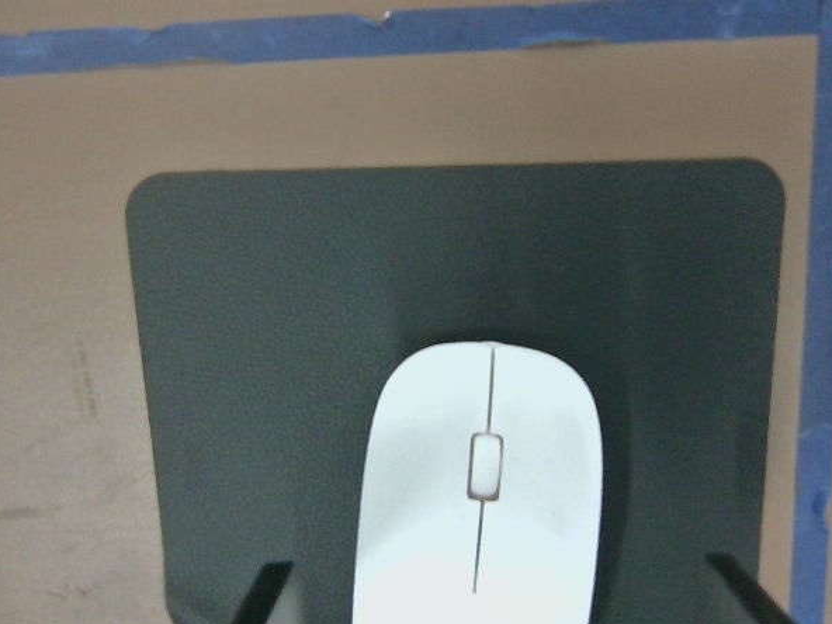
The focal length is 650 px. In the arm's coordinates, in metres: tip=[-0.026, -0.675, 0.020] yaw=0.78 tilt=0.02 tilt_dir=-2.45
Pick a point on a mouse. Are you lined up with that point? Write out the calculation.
Mouse: at (481, 506)
Spot straight below the gripper: (493, 572)
Offset right in the picture ≈ -0.002 m
Offset up in the picture ≈ 0.018 m
Picture right, in the arm's axes = (cos(yaw), sin(yaw)) = (cos(0.78), sin(0.78)) = (0.711, 0.703)
Picture up, in the arm's axes = (-sin(yaw), cos(yaw)) = (-0.703, 0.711)
Move = offset right × picture right + offset up × picture up = -0.002 × (0.711, 0.703) + 0.018 × (-0.703, 0.711) = (-0.014, 0.011) m
New position = tip + move = (-0.026, -0.675) + (-0.014, 0.011) = (-0.040, -0.664) m
Length of the move = √((-0.014)² + 0.011²) = 0.018 m
Lined up (within 0.02 m)? 0.018 < 0.02, so yes
